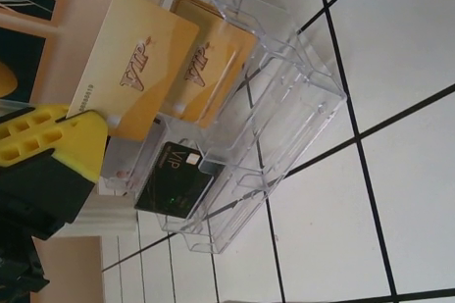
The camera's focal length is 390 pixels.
To grasp the black VIP card at (176, 184), the gripper must open about 4.6 cm.
